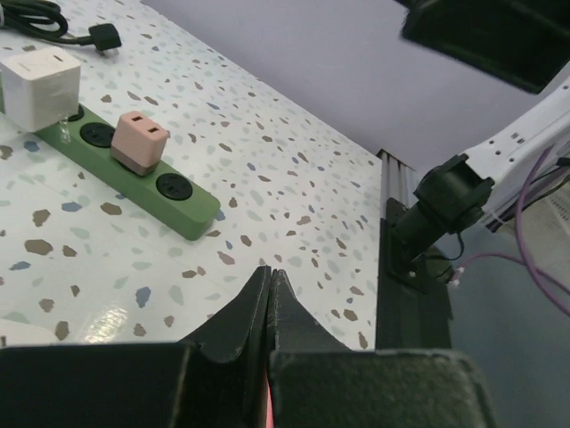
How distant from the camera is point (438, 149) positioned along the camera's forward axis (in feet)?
2.491

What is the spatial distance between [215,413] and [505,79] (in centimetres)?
17.0

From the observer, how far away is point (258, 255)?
1.263ft

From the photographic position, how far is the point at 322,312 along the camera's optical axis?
0.375 meters

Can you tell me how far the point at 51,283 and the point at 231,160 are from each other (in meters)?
0.273

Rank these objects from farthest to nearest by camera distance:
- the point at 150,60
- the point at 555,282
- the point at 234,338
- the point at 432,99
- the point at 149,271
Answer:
the point at 555,282 → the point at 432,99 → the point at 150,60 → the point at 149,271 → the point at 234,338

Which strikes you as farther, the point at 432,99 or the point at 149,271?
the point at 432,99

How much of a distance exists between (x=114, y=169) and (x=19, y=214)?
0.277 ft

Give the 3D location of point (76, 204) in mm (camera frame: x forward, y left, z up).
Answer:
(312, 195, 11)

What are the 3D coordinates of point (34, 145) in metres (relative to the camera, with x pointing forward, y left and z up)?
(0.331, 0.248, 0.069)

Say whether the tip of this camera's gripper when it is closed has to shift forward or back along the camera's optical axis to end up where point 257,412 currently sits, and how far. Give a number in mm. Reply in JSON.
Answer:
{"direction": "back", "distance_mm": 91}

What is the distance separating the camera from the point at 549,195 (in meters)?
0.763

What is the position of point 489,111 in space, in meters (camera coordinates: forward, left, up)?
(0.693, -0.401, 0.211)

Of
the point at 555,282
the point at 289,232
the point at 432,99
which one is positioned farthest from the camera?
the point at 555,282

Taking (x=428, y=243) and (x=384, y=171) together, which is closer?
(x=428, y=243)

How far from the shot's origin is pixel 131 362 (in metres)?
0.033

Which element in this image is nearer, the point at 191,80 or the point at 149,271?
the point at 149,271

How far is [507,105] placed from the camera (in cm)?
68.0

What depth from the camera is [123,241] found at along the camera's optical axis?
312mm

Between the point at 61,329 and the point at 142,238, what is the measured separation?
10.5 centimetres

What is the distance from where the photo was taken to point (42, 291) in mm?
251

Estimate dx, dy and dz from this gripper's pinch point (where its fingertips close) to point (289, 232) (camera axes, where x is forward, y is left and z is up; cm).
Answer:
(29.0, -0.6, 0.5)

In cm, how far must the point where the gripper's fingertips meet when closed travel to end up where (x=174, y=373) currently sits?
11.5

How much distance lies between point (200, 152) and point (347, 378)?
45.2cm

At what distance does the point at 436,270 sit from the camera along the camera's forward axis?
544mm

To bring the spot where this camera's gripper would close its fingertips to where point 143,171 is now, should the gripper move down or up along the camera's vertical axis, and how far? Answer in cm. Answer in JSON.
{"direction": "up", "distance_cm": 6.7}

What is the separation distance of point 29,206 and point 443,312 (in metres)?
0.491
